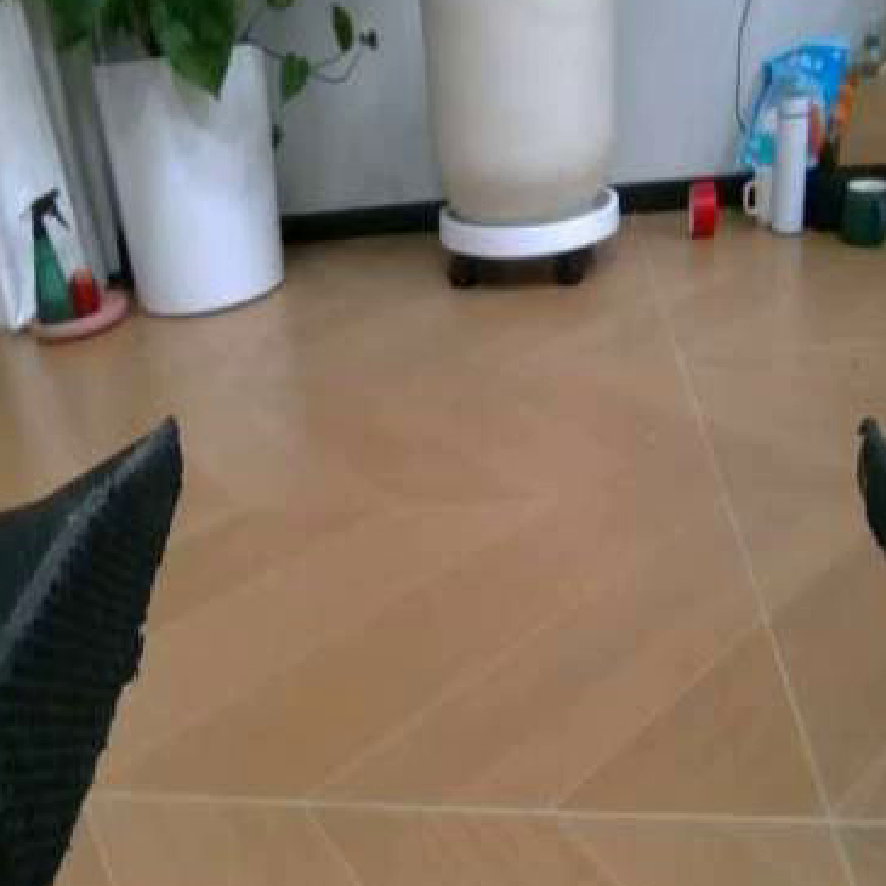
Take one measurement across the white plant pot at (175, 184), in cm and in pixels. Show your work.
True span ≈ 34.4 cm
Edge pixels: (116, 192), (273, 173)
Apparent span = √((273 - 116)² + (192 - 173)²) = 158 px
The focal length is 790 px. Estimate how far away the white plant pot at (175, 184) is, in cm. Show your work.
Depth = focal length · true span / apparent span = 790 · 34.4 / 158 = 172.0 cm
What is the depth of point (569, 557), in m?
0.886
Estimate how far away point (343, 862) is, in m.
0.603
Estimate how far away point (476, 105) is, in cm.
154.6
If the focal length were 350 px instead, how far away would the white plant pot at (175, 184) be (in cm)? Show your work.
Depth = focal length · true span / apparent span = 350 · 34.4 / 158 = 76.2 cm
